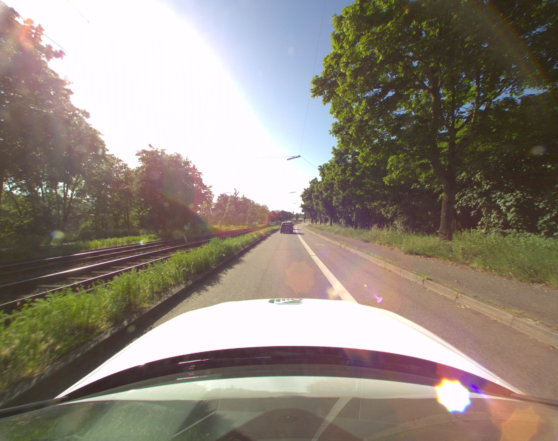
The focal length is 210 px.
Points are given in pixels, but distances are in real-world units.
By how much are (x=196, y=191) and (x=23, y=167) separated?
61.7ft

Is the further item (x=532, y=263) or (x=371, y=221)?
(x=371, y=221)

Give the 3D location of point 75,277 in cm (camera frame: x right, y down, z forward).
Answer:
(-563, 156, 566)

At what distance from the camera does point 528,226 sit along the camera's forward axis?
9.11 metres

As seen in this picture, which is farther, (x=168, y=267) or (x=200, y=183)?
(x=200, y=183)

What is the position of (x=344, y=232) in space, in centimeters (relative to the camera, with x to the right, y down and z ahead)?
(610, 127, 2082)

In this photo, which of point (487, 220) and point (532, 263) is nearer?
point (532, 263)

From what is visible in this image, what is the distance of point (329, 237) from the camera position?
1797 centimetres

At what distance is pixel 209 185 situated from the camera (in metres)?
36.1

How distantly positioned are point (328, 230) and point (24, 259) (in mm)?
25036

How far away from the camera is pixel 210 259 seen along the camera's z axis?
6664 millimetres

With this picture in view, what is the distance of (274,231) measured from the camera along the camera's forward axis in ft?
102

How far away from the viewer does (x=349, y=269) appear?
642 centimetres

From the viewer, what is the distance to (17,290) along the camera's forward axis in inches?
183

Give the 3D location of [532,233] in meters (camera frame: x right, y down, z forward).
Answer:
(10.54, 0.60, 8.82)

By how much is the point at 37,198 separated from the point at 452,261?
33.5 metres

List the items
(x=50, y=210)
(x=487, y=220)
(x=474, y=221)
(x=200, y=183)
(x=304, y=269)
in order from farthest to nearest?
(x=200, y=183) → (x=50, y=210) → (x=474, y=221) → (x=487, y=220) → (x=304, y=269)

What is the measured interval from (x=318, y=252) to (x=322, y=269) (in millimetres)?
3549

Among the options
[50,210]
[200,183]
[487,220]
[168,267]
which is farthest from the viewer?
[200,183]

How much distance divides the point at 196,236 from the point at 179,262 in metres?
16.3

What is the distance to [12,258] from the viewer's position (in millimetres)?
7848

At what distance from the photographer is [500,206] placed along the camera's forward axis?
9.75 m

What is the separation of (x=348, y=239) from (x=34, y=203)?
98.5 feet
